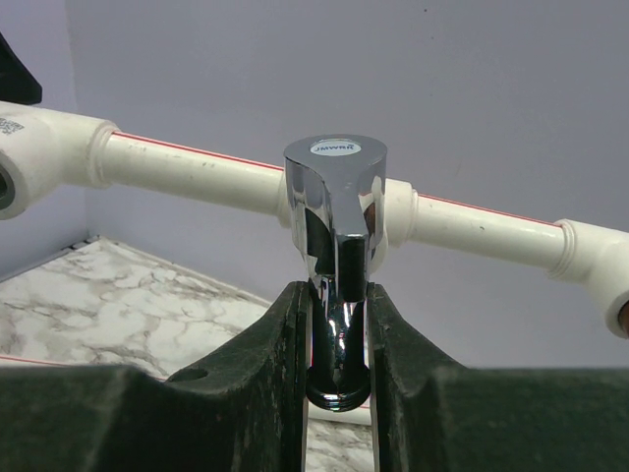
Prompt: The spot at <519, 59> and the white pipe at <192, 169>: which of them is farther from the lens?
Response: spot at <519, 59>

Prompt: depth of the chrome faucet at <334, 226>
(Unit: centimeters)
Response: 10.9

Prompt: How far does the spot at <337, 269> lie from the point of view of this shot? (Unit: centimeters)
Response: 11.6

Prompt: Using depth, how far is the white pipe at <192, 169> from the chrome faucet at <334, 226>? (Unit: centimeters)
Response: 11.9

